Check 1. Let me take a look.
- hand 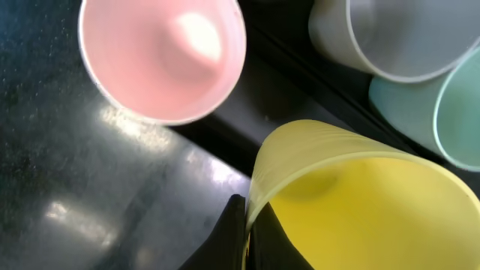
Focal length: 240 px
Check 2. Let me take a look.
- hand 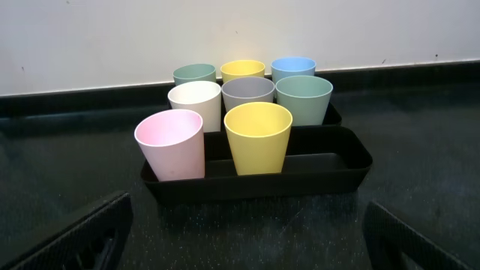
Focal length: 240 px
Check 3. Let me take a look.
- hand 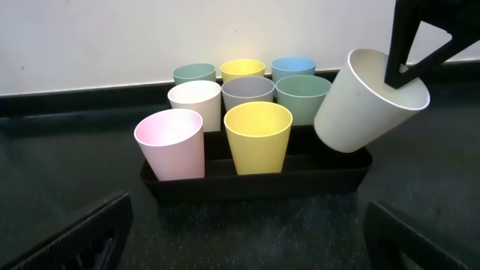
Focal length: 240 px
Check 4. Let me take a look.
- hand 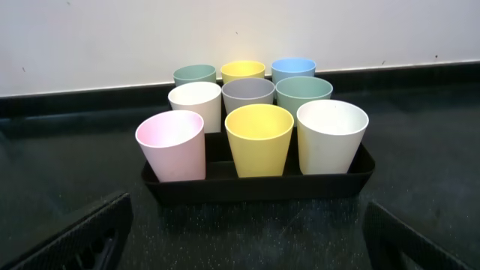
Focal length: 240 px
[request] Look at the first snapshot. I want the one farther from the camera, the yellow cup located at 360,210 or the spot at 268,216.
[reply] the yellow cup located at 360,210
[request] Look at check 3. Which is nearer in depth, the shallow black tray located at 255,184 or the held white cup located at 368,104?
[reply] the held white cup
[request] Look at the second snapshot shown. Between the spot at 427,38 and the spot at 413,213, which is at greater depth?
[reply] the spot at 427,38
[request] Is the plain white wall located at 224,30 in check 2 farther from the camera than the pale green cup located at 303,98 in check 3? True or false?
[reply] true
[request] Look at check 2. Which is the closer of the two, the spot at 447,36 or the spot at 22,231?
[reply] the spot at 22,231
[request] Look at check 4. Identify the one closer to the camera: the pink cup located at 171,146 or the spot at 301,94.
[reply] the pink cup located at 171,146
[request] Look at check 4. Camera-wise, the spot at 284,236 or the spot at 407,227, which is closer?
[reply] the spot at 407,227
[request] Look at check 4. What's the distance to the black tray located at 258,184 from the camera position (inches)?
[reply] 11.0 inches
